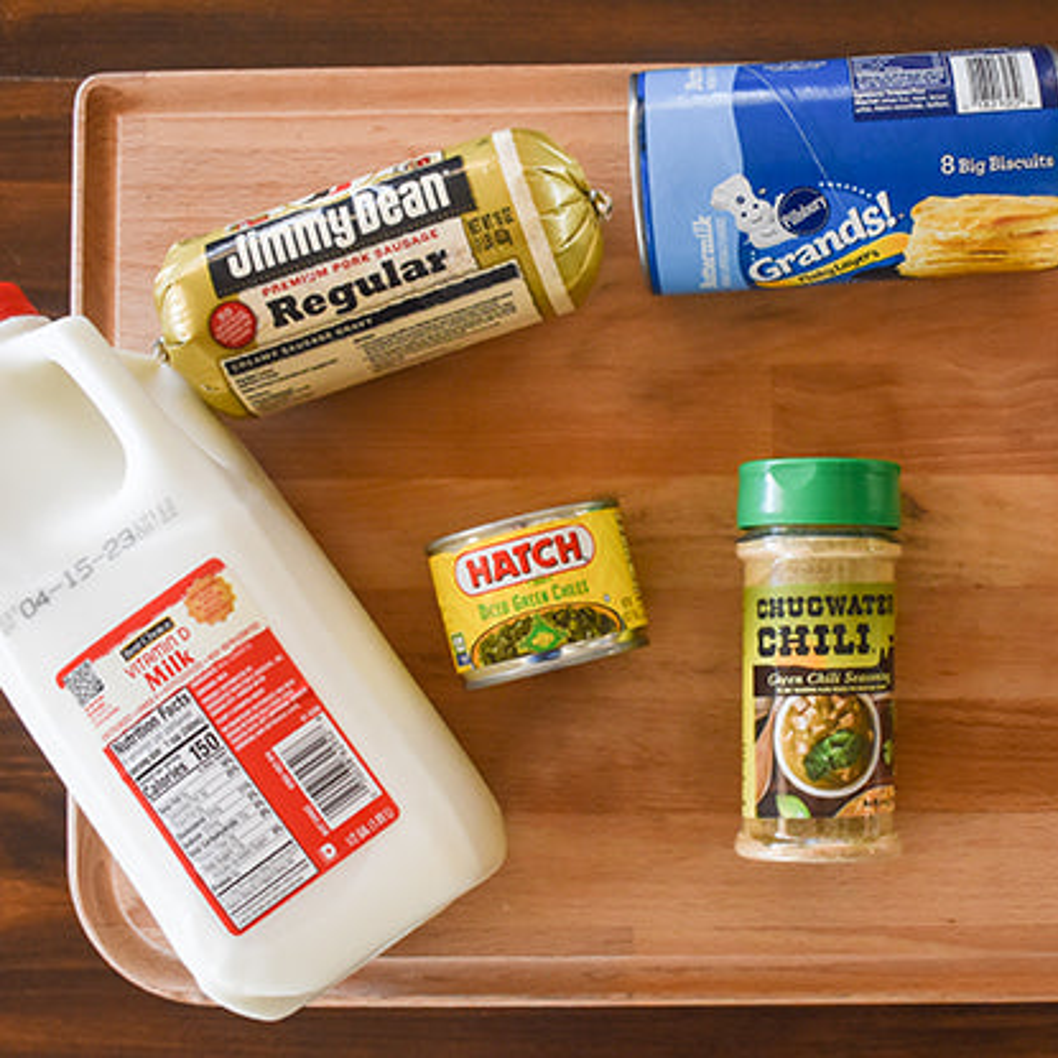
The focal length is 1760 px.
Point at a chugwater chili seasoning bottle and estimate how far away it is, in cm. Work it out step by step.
Pixel: (817, 659)
Endpoints: (817, 857), (822, 460)
Apparent size = √((822 − 817)² + (857 − 460)²) = 397 px
Real size ≈ 13.3 cm
Depth = focal length × real size ÷ apparent size = 1760 × 13.3 ÷ 397 = 59.0 cm
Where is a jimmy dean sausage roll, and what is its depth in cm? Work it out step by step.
Pixel: (383, 274)
Endpoints: (164, 345), (608, 202)
Apparent size = √((608 − 164)² + (345 − 202)²) = 466 px
Real size ≈ 15.3 cm
Depth = focal length × real size ÷ apparent size = 1760 × 15.3 ÷ 466 = 57.8 cm
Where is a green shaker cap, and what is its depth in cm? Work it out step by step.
Pixel: (819, 493)
Endpoints: (740, 493), (896, 493)
Apparent size = 896 − 740 = 156 px
Real size ≈ 5.2 cm
Depth = focal length × real size ÷ apparent size = 1760 × 5.2 ÷ 156 = 58.7 cm
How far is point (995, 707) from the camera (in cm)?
63.0
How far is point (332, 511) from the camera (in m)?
0.633
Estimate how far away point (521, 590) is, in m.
0.584
